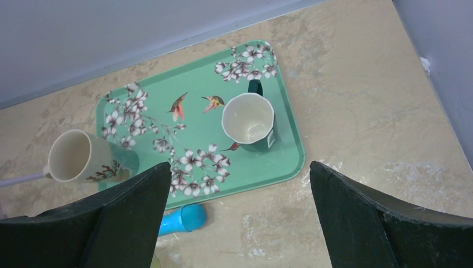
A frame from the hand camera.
If the gripper must move toward the mug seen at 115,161, should it shift right or left in this view? Format: JSON
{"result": "left"}
Is it false that the tray seen at 158,117 sits right of the photo's centre? Format: JSON
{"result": "yes"}
